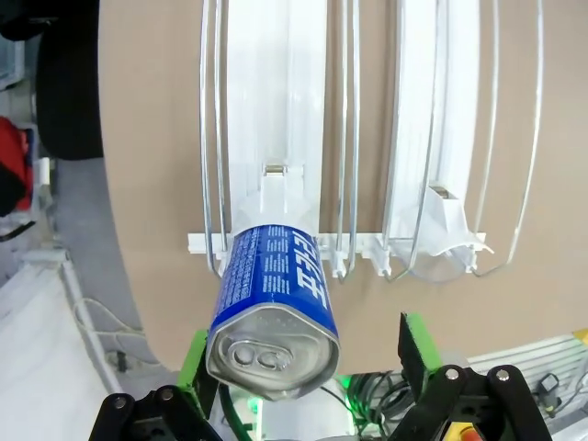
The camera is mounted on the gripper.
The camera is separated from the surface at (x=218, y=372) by 0.123m.
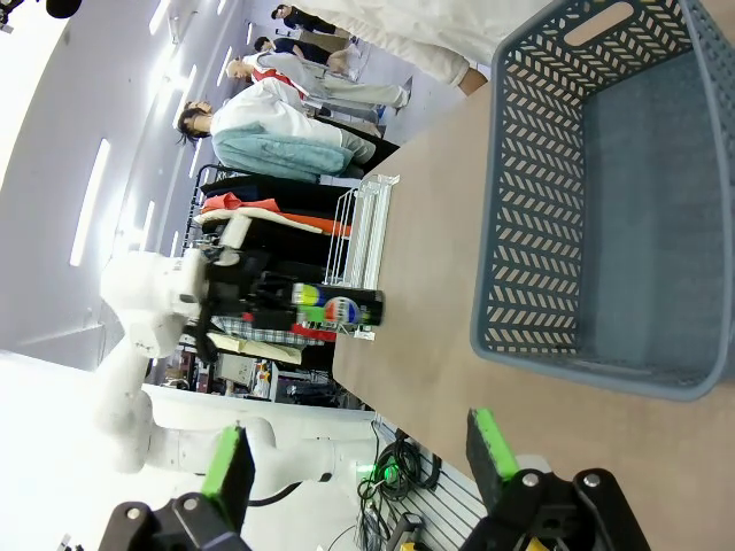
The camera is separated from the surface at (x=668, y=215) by 0.271m.
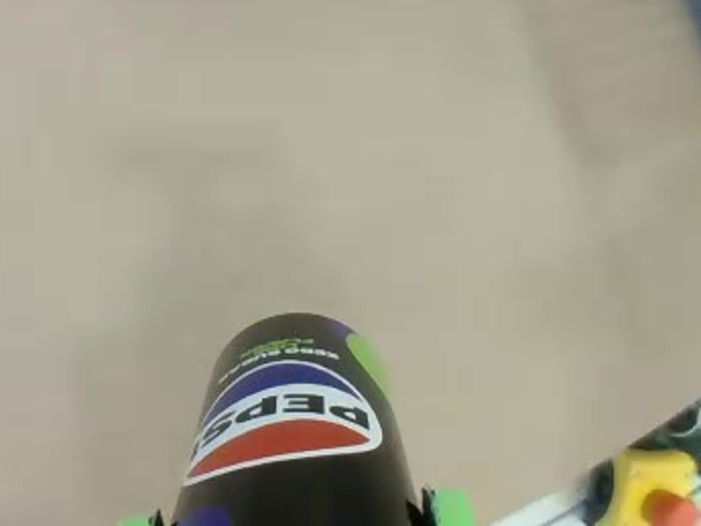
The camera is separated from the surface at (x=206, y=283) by 0.392m.
